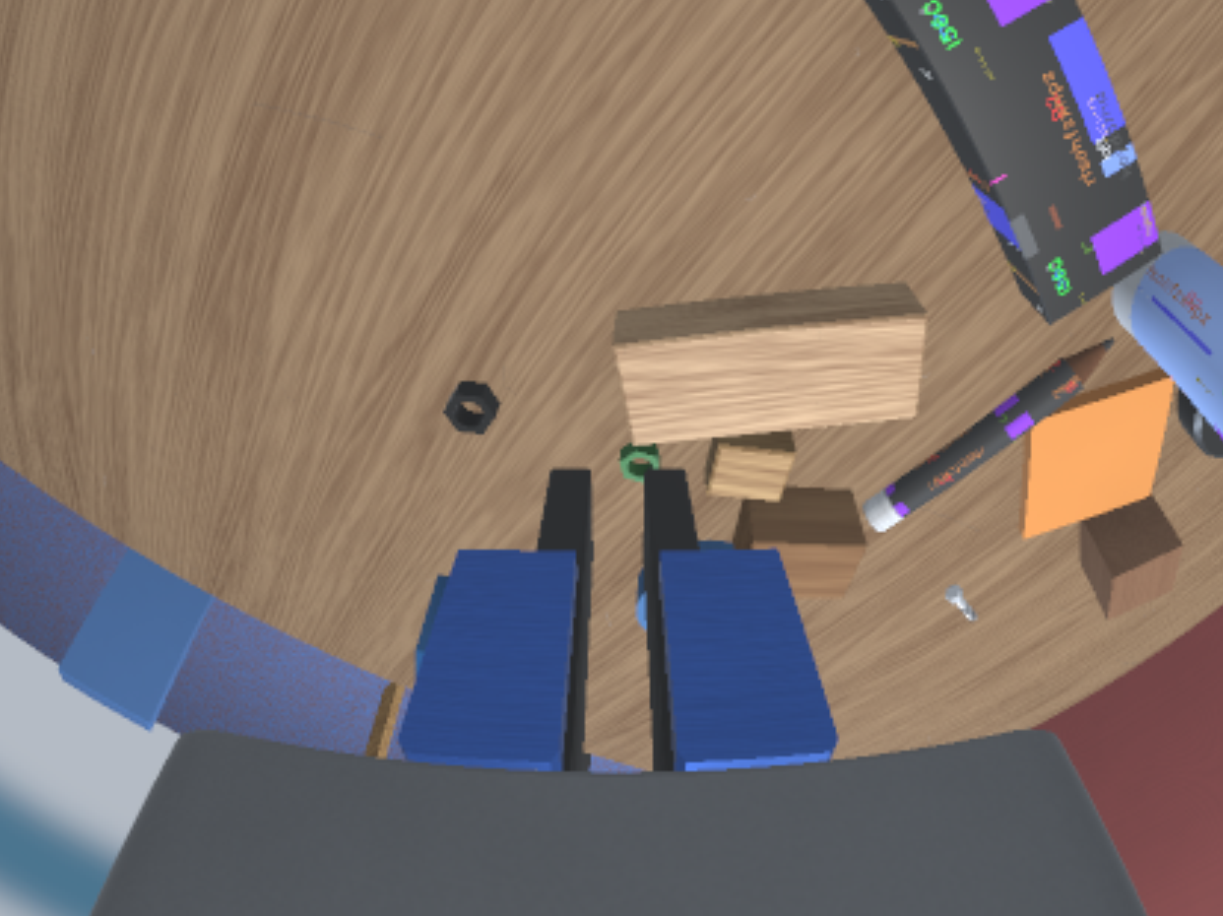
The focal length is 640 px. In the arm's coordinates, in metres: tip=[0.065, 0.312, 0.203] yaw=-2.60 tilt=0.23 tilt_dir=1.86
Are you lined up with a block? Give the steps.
Block: pixel (769, 361)
Spot straight below the gripper: (636, 276)
Offset right in the image ~ 0.047 m
Offset up in the image ~ -0.018 m
Image right, in the arm's axes = (cos(yaw), sin(yaw)) = (cos(-2.60), sin(-2.60)) = (-0.857, -0.516)
Image up, in the arm's axes = (-sin(yaw), cos(yaw)) = (0.516, -0.857)
Move = offset right * image right + offset up * image up = 0.047 * (-0.857, -0.516) + (-0.018) * (0.516, -0.857) = (-0.050, -0.009) m
Goal = tip + move = (0.065, 0.312) + (-0.050, -0.009) = (0.015, 0.303) m
Length of the move = sqrt((-0.050)**2 + (-0.009)**2) = 0.051 m
Lined up (within 0.02 m)? 0.051 >= 0.02, so no
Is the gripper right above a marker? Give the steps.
Marker: pixel (985, 438)
Spot straight below the gripper: (636, 276)
Offset right in the image ~ 0.150 m
Offset up in the image ~ -0.057 m
Image right, in the arm's axes = (cos(yaw), sin(yaw)) = (cos(-2.60), sin(-2.60)) = (-0.857, -0.516)
Image up, in the arm's axes = (-sin(yaw), cos(yaw)) = (0.516, -0.857)
Move = offset right * image right + offset up * image up = 0.150 * (-0.857, -0.516) + (-0.057) * (0.516, -0.857) = (-0.158, -0.029) m
Goal = tip + move = (0.065, 0.312) + (-0.158, -0.029) = (-0.093, 0.283) m
Length of the move = sqrt((-0.158)**2 + (-0.029)**2) = 0.161 m
Lined up (within 0.02 m)? 0.161 >= 0.02, so no
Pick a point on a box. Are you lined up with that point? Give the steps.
Box: pixel (1026, 110)
Spot straight below the gripper: (636, 276)
Offset right in the image ~ 0.117 m
Offset up in the image ~ 0.080 m
Image right, in the arm's axes = (cos(yaw), sin(yaw)) = (cos(-2.60), sin(-2.60)) = (-0.857, -0.516)
Image up, in the arm's axes = (-sin(yaw), cos(yaw)) = (0.516, -0.857)
Move = offset right * image right + offset up * image up = 0.117 * (-0.857, -0.516) + 0.080 * (0.516, -0.857) = (-0.059, -0.129) m
Goal = tip + move = (0.065, 0.312) + (-0.059, -0.129) = (0.006, 0.183) m
Length of the move = sqrt((-0.059)**2 + (-0.129)**2) = 0.142 m
Lined up (within 0.02 m)? 0.142 >= 0.02, so no
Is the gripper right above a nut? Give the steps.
Nut: pixel (636, 468)
Spot straight below the gripper: (636, 276)
Offset right in the image ~ 0.001 m
Offset up in the image ~ -0.089 m
Image right, in the arm's axes = (cos(yaw), sin(yaw)) = (cos(-2.60), sin(-2.60)) = (-0.857, -0.516)
Image up, in the arm's axes = (-sin(yaw), cos(yaw)) = (0.516, -0.857)
Move = offset right * image right + offset up * image up = 0.001 * (-0.857, -0.516) + (-0.089) * (0.516, -0.857) = (-0.047, 0.076) m
Goal = tip + move = (0.065, 0.312) + (-0.047, 0.076) = (0.018, 0.388) m
Length of the move = sqrt((-0.047)**2 + 0.076**2) = 0.089 m
Lined up (within 0.02 m)? 0.089 >= 0.02, so no
